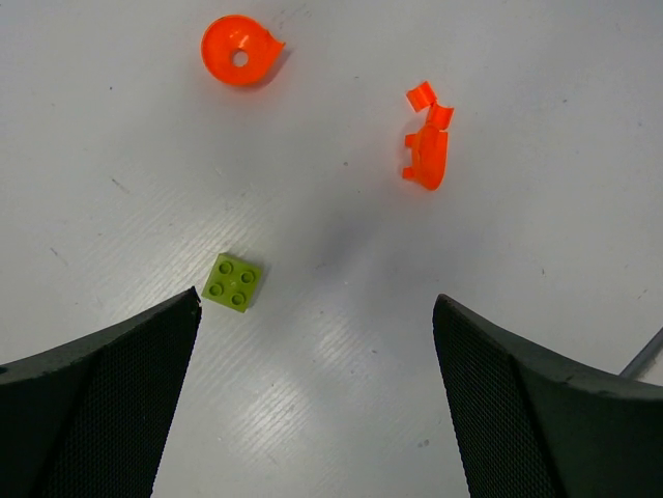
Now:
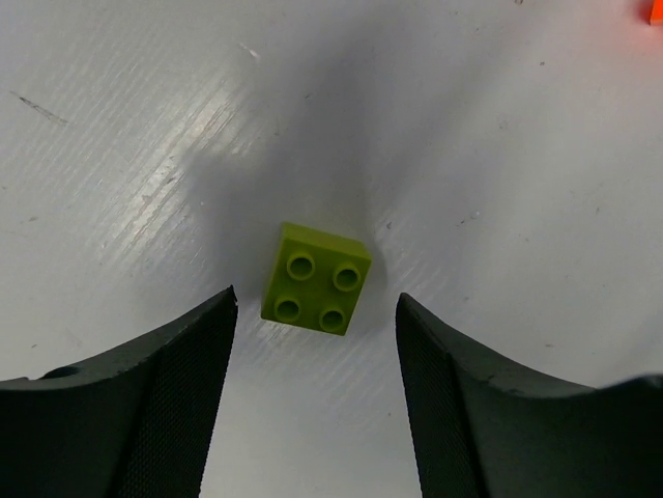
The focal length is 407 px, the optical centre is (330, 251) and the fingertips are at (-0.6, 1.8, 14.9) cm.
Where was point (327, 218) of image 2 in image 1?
[245, 253]
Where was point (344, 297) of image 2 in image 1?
[244, 288]
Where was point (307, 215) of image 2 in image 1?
[234, 250]
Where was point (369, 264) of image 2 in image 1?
[260, 274]
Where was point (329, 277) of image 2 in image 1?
[238, 275]
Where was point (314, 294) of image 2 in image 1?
[229, 283]
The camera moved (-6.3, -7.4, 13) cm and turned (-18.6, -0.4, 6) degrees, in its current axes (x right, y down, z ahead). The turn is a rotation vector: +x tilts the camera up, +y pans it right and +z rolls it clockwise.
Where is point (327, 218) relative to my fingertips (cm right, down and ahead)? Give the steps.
Match in image 1: (245, 253)
Lens distortion: small
Corrected for the turn = (245, 253) rotated by (18.6, 0.4, -6) degrees = (237, 126)
Shift in y = 126 - 218 = -92 px
Pixels from centre = 126 - 251 = -125 px
Depth = (focal length · move down - pixels from centre · move ahead) / shift = (407 · (-7.4) - (-125) · 13) / (-92) = (-3011.8 - (-1625)) / (-92) = -1386.8 / (-92) = 15.1 cm
Right of the camera = (x - centre x) · depth / focal length = (327 - 330) · 15.1 / 407 = -0.1 cm
Down from the camera = (y - centre y) · depth / focal length = (218 - 251) · 15.1 / 407 = -1.2 cm
Offset = (right, down, depth) - fingertips = (-0.1, -1.2, 15.1) - (-0.6, 1.8, 14.9) = (0.5, -3.0, 0.2) cm
Would closing now pinch that exact spot? no
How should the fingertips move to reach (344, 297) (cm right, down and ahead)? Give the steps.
Match in image 1: (244, 288)
Lens distortion: small
Corrected for the turn = (244, 288) rotated by (18.6, 0.4, -6) degrees = (243, 163)
Shift in y = 163 - 297 = -134 px
Pixels from centre = 163 - 251 = -88 px
Depth = (focal length · move down - pixels from centre · move ahead) / shift = (407 · (-7.4) - (-88) · 13) / (-134) = (-3011.8 - (-1144)) / (-134) = -1867.8 / (-134) = 13.9 cm
Right of the camera = (x - centre x) · depth / focal length = (344 - 330) · 13.9 / 407 = 0.5 cm
Down from the camera = (y - centre y) · depth / focal length = (297 - 251) · 13.9 / 407 = 1.6 cm
Offset = (right, down, depth) - fingertips = (0.5, 1.6, 13.9) - (-0.6, 1.8, 14.9) = (1.1, -0.2, -1.0) cm
Would closing now pinch that exact spot? yes
